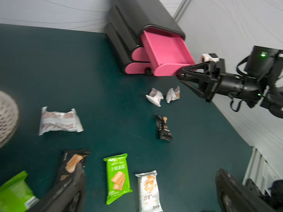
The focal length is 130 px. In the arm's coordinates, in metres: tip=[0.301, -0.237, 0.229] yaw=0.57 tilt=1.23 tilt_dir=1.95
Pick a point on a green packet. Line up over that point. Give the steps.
Green packet: at (6, 199)
Where the gripper would land: (95, 203)
Offset right in the picture ≈ -0.120 m
Offset up in the picture ≈ -0.002 m
Picture right, in the arm's axes = (cos(yaw), sin(yaw)) = (cos(0.57), sin(0.57)) = (0.842, 0.540)
Picture up, in the arm's axes = (-sin(yaw), cos(yaw)) = (-0.540, 0.842)
Move = offset right × picture right + offset up × picture up = -0.120 × (0.842, 0.540) + (-0.002) × (-0.540, 0.842) = (-0.100, -0.066) m
Target = tip + move = (0.301, -0.237) + (-0.100, -0.066) = (0.201, -0.303) m
Distance to move = √((-0.100)² + (-0.066)²) = 0.120 m
Lined up already (within 0.02 m)? 0.120 ≥ 0.02, so no
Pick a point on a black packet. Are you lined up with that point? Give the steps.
Black packet: at (70, 162)
Where the gripper would land: (95, 203)
Offset right in the picture ≈ -0.061 m
Offset up in the picture ≈ 0.055 m
Picture right, in the arm's axes = (cos(yaw), sin(yaw)) = (cos(0.57), sin(0.57)) = (0.842, 0.540)
Picture up, in the arm's axes = (-sin(yaw), cos(yaw)) = (-0.540, 0.842)
Move = offset right × picture right + offset up × picture up = -0.061 × (0.842, 0.540) + 0.055 × (-0.540, 0.842) = (-0.081, 0.013) m
Target = tip + move = (0.301, -0.237) + (-0.081, 0.013) = (0.220, -0.224) m
Distance to move = √((-0.081)² + 0.013²) = 0.082 m
Lined up (within 0.02 m)? 0.082 ≥ 0.02, so no
